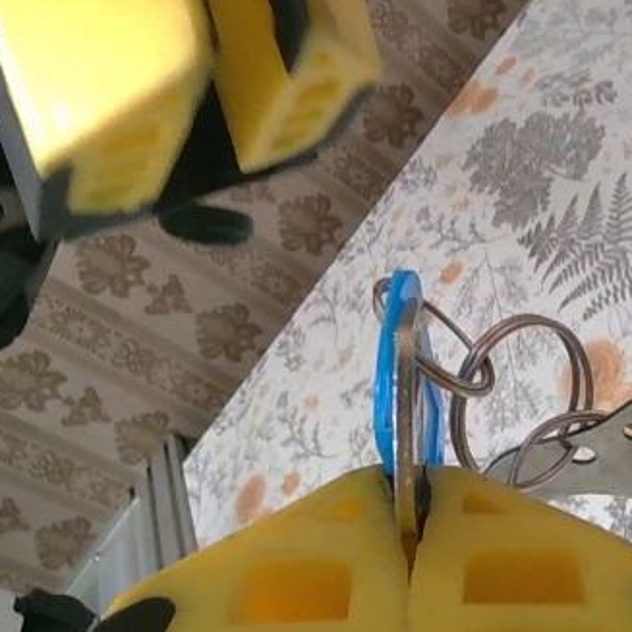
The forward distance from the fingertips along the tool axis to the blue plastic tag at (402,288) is 0.4 inches.
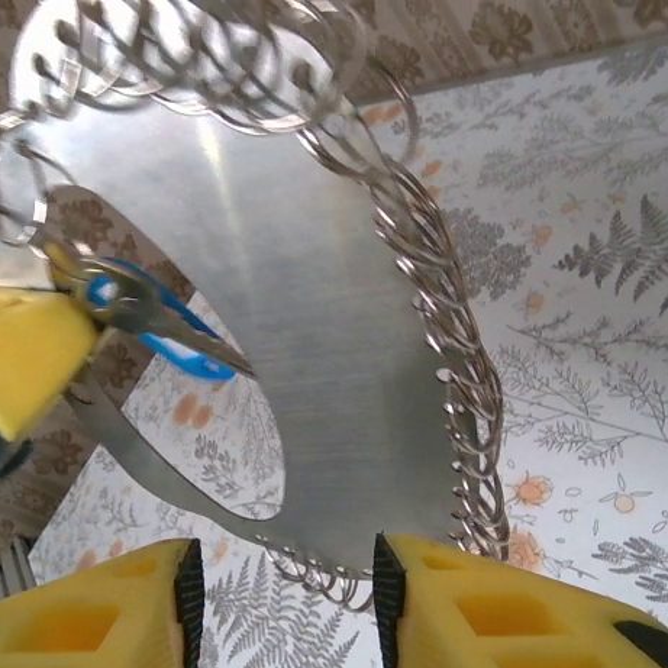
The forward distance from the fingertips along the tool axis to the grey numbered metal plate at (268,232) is 1.5 inches.
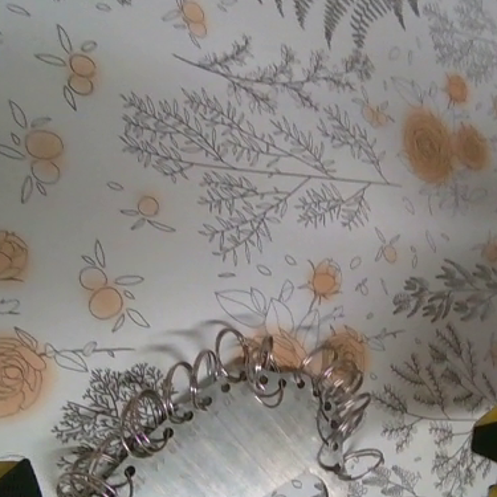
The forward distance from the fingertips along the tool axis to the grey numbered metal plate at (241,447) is 3.7 inches.
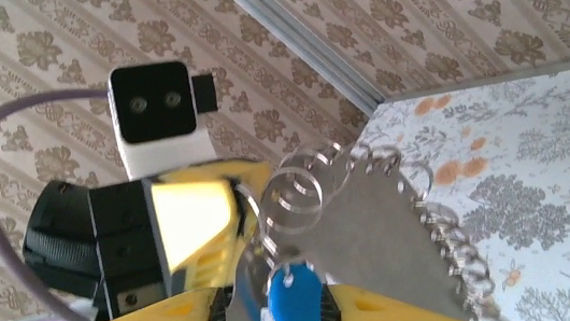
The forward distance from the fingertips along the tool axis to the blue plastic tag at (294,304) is 1.3 inches.
